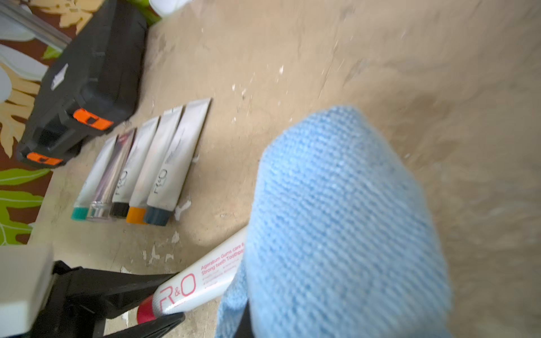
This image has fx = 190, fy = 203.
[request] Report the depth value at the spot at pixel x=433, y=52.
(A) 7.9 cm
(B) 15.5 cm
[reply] B
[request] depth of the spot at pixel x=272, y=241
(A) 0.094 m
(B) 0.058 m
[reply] B
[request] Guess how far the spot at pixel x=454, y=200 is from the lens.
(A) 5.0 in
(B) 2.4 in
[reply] A
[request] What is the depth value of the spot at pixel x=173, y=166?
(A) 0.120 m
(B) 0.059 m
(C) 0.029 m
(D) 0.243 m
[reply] D
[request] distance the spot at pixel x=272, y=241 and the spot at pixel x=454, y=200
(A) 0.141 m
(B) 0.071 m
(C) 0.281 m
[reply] A
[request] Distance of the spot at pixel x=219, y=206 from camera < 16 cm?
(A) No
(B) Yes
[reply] A
